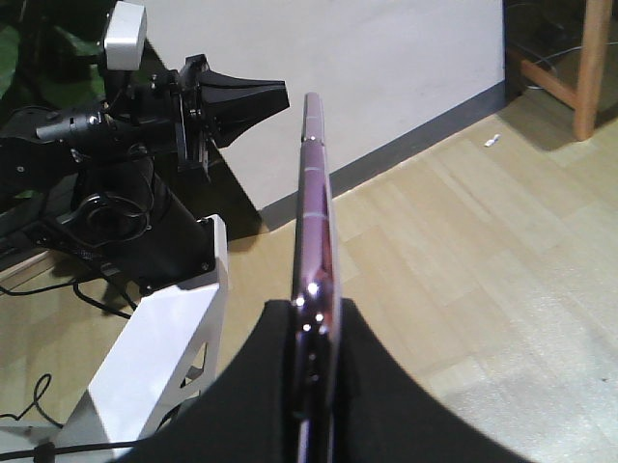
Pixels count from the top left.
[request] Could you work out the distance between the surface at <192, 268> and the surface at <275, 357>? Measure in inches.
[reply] around 17.4 in
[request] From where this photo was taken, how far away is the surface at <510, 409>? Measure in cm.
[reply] around 104.7 cm
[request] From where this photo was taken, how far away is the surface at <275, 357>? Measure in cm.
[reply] around 8.7 cm
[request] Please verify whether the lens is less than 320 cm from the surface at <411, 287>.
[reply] yes
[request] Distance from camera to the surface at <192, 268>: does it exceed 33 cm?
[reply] yes
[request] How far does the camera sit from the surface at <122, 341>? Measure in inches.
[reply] around 19.3 in
